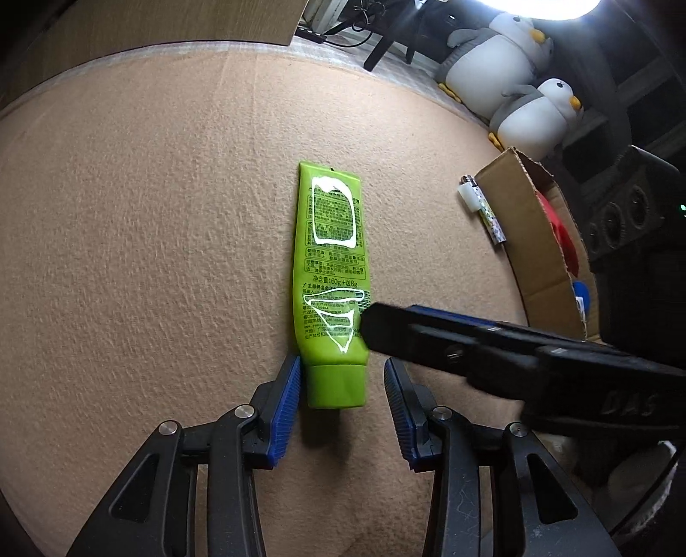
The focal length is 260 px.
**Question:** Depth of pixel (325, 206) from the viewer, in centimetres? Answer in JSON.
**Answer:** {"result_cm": 15.2}

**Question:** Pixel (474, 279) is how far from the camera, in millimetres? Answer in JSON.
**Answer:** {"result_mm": 209}

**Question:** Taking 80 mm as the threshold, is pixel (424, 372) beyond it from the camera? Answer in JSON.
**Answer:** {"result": true}

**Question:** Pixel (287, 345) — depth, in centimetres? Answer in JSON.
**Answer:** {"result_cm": 13.0}

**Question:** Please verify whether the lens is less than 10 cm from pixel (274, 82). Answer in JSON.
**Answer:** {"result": false}

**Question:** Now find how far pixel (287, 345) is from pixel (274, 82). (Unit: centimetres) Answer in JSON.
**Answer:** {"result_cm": 23.9}

